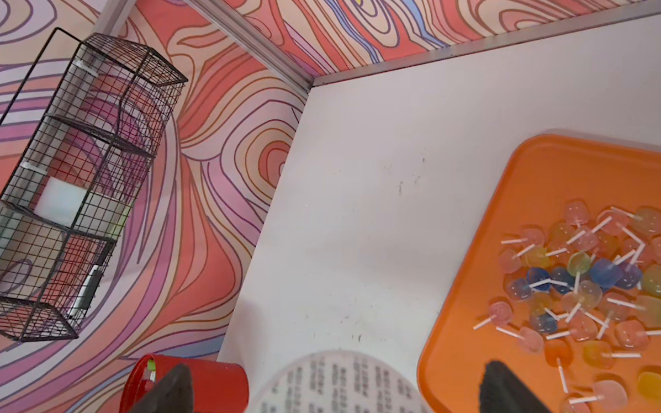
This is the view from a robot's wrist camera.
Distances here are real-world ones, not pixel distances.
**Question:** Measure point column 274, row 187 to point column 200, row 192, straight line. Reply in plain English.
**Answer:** The real-world distance between point column 274, row 187 and point column 200, row 192 is approximately 17.1cm.

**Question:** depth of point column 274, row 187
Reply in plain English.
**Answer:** The range from the camera to point column 274, row 187 is 84.9cm.

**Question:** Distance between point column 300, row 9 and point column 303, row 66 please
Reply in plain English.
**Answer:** The segment joining point column 300, row 9 and point column 303, row 66 has a length of 17.0cm.

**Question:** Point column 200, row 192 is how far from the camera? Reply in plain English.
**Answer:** From the viewpoint of this photo, point column 200, row 192 is 73.7cm away.

